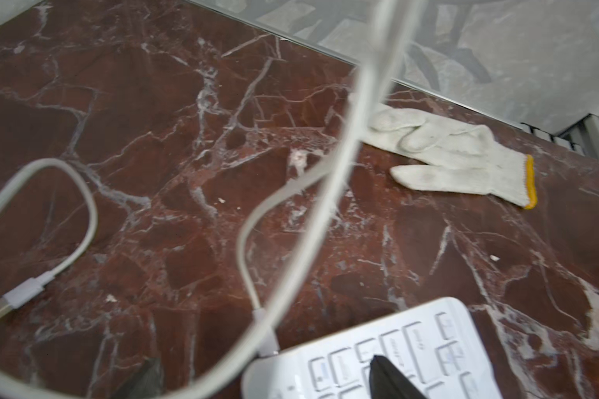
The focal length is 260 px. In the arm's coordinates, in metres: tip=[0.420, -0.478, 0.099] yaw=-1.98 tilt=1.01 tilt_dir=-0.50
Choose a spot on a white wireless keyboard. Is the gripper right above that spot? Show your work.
White wireless keyboard: at (304, 389)
Where the gripper would land: (253, 374)
Gap right in the image ~ 0.027 m
Gap up in the image ~ -0.006 m
Image right, in the arm's axes = (cos(yaw), sin(yaw)) = (cos(-1.98), sin(-1.98)) = (-0.398, -0.917)
Image up, in the arm's axes = (-sin(yaw), cos(yaw)) = (0.917, -0.398)
Move = gap right * image right + gap up * image up = 0.027 * (-0.398, -0.917) + (-0.006) * (0.917, -0.398) = (-0.016, -0.022) m
Target = tip + move = (0.420, -0.478) + (-0.016, -0.022) = (0.404, -0.500) m
Distance to move = sqrt((-0.016)**2 + (-0.022)**2) = 0.027 m
Lined up (within 0.02 m)? 0.027 >= 0.02, so no
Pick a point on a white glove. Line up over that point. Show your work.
White glove: at (475, 167)
Where the gripper would land: (253, 374)
Gap right in the image ~ 0.234 m
Gap up in the image ~ 0.181 m
Image right, in the arm's axes = (cos(yaw), sin(yaw)) = (cos(-1.98), sin(-1.98)) = (-0.398, -0.917)
Image up, in the arm's axes = (-sin(yaw), cos(yaw)) = (0.917, -0.398)
Move = gap right * image right + gap up * image up = 0.234 * (-0.398, -0.917) + 0.181 * (0.917, -0.398) = (0.073, -0.287) m
Target = tip + move = (0.420, -0.478) + (0.073, -0.287) = (0.493, -0.765) m
Distance to move = sqrt(0.073**2 + (-0.287)**2) = 0.296 m
Lined up to begin with (within 0.02 m)? 0.296 >= 0.02, so no
